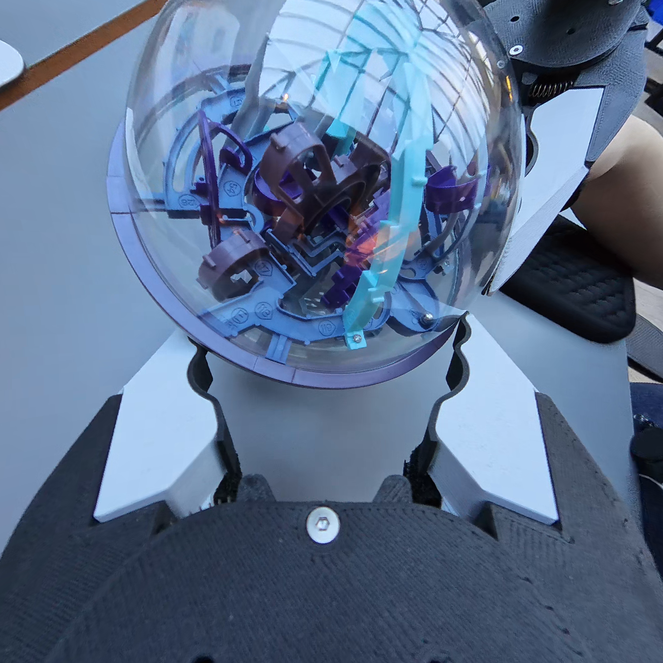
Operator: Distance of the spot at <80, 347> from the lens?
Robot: 6.7 inches.
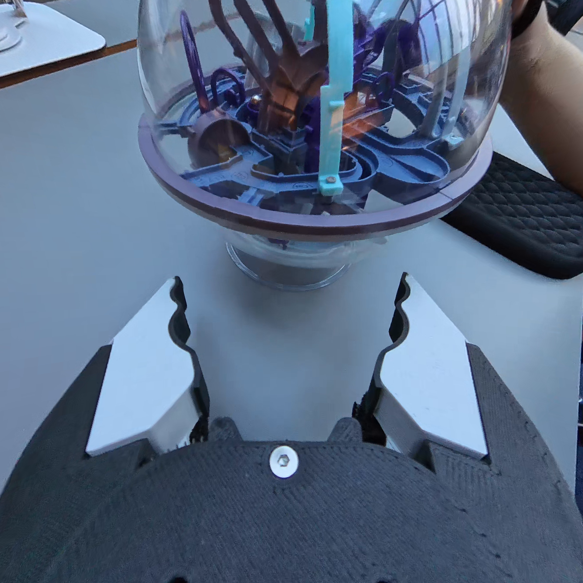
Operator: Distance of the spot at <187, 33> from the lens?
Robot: 3.4 inches.
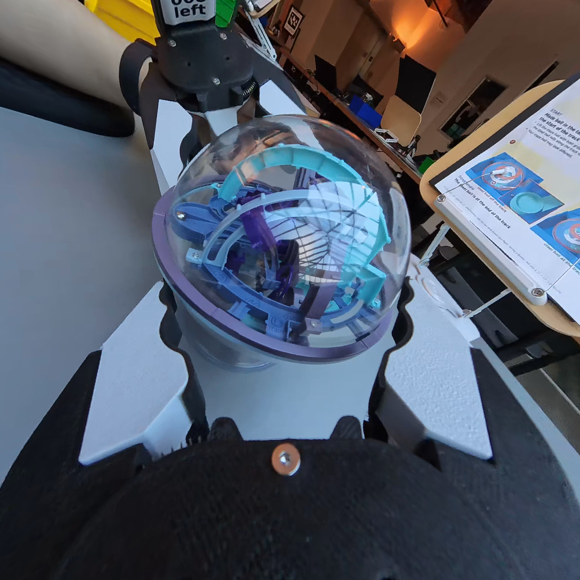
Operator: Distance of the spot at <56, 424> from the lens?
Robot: 2.4 inches.
